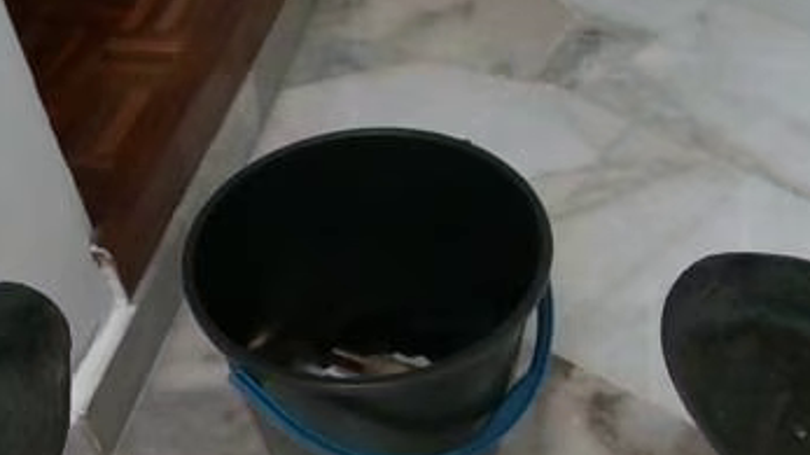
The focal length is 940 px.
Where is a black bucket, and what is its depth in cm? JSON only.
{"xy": [381, 243], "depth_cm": 91.2}
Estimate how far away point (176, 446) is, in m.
0.98
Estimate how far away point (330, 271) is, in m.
0.93
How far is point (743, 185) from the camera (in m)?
1.12
